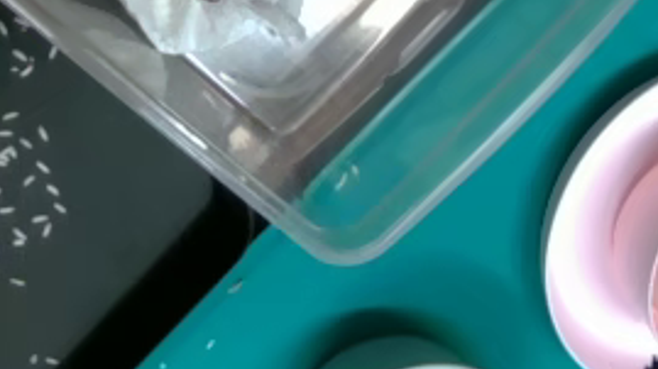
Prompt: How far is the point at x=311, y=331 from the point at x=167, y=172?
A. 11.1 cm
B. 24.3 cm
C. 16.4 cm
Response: A

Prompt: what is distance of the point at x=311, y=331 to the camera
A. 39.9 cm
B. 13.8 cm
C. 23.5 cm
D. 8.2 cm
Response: A

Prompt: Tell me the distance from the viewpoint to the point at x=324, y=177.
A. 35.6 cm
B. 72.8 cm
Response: A

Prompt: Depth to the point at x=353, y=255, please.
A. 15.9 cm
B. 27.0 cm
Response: B

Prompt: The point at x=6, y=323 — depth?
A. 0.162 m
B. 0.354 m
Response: B

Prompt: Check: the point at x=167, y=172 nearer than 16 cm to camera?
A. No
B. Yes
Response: A

